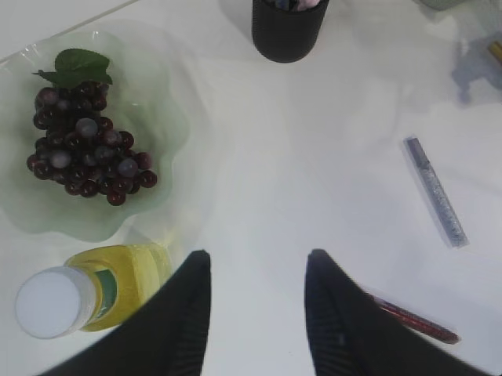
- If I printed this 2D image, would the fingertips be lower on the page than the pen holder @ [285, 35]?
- Yes.
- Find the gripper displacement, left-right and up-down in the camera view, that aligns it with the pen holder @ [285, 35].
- 0.031 m right, 0.064 m up.
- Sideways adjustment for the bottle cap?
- 0.114 m left.
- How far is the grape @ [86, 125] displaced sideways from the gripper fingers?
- 0.157 m left.
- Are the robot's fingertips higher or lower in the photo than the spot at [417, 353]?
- Higher.
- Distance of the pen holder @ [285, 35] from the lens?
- Around 0.411 m.
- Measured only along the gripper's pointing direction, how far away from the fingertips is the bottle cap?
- Around 0.080 m.
